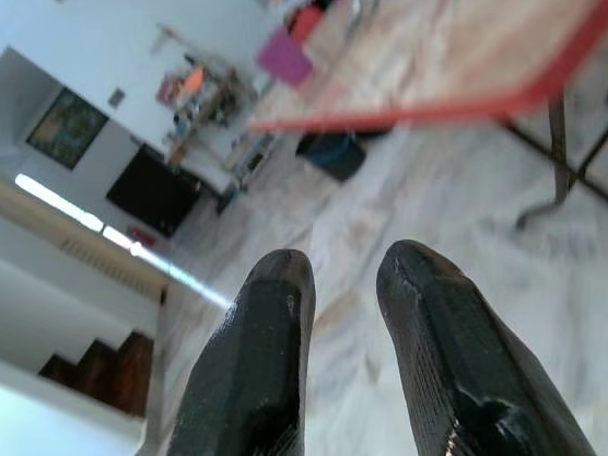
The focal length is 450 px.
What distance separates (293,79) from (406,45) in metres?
0.400

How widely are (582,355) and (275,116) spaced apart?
78.1 centimetres

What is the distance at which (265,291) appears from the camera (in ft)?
0.241

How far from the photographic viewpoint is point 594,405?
0.808 m

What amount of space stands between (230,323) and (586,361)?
3.305ft

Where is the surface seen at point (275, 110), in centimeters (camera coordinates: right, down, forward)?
(-6.0, -24.0, 91.4)

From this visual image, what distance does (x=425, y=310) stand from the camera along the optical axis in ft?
0.227

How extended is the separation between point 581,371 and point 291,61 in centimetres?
81.9

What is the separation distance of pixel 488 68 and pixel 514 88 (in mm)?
46

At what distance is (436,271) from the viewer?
78 mm

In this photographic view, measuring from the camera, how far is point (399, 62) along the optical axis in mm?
429

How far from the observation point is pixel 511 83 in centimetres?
23.8

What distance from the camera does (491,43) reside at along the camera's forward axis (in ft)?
0.961

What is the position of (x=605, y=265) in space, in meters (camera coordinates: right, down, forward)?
(0.660, 0.082, 0.950)

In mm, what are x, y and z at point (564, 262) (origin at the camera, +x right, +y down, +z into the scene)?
(623, 84, 1040)

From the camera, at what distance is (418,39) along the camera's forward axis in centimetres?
43.2

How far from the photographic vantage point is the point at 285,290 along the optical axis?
0.245ft
